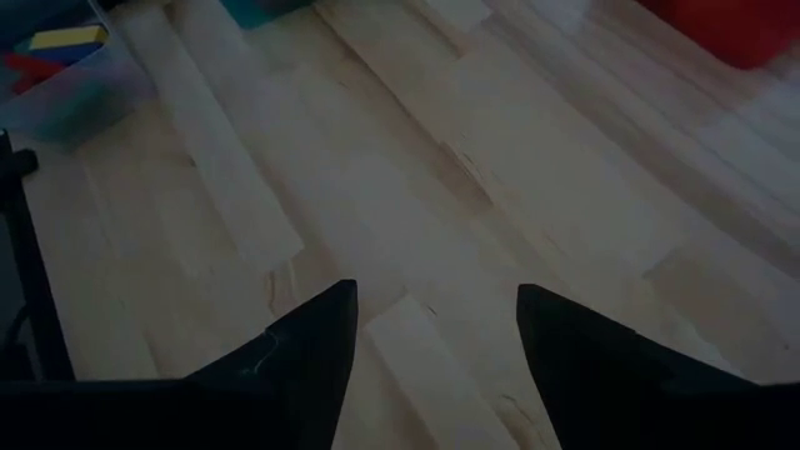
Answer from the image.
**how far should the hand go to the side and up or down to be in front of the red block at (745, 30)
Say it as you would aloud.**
right by two hundred fifty-six millimetres / up by eighty-nine millimetres

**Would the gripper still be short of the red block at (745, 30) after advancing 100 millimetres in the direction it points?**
yes

